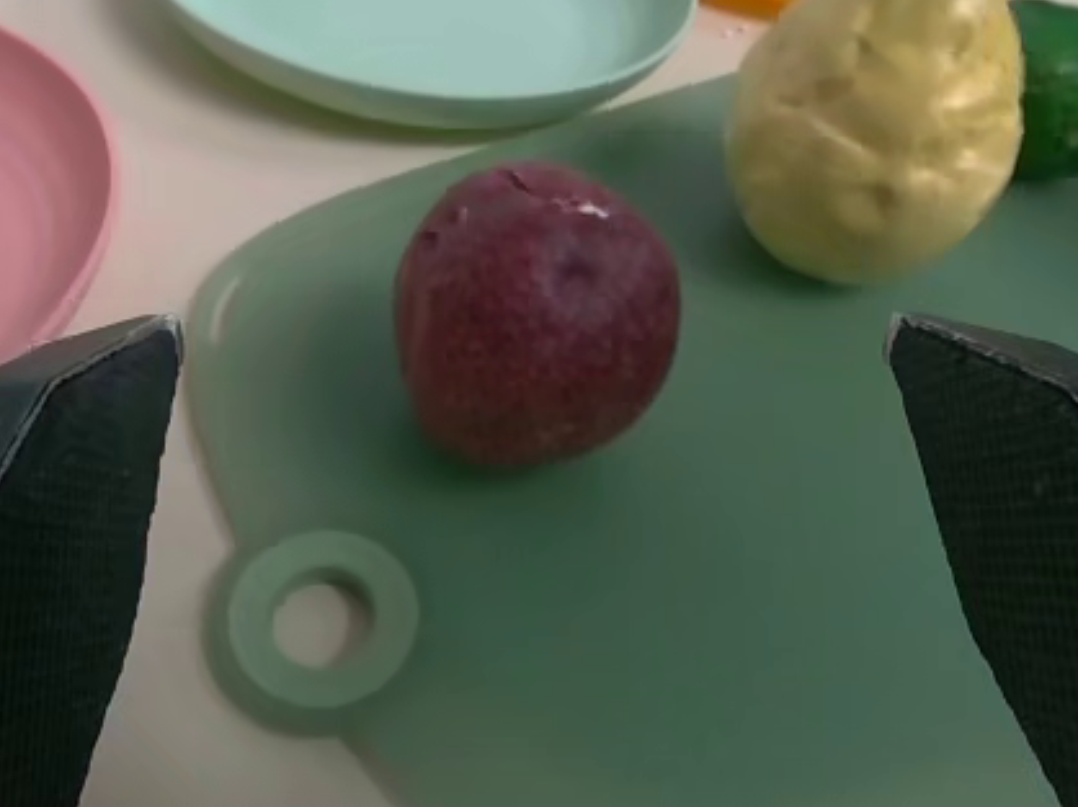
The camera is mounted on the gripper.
Of the pear seen at 875,114 and the red fruit seen at 537,284, the lower depth value goes to the red fruit.
For the red fruit seen at 537,284, the width is 5.4 centimeters.
The actual distance between the pear seen at 875,114 and the red fruit seen at 537,284 is close to 10.3 centimeters.
